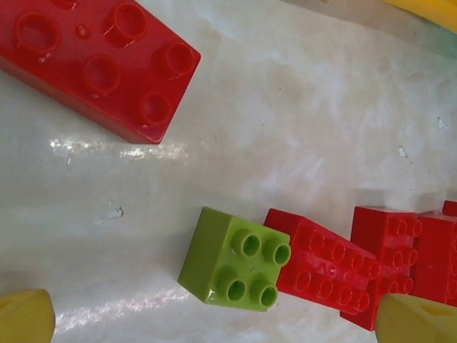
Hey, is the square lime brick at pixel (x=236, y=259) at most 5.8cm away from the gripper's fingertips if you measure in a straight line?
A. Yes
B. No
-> A
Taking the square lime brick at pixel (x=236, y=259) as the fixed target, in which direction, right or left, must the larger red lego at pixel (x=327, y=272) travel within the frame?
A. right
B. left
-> B
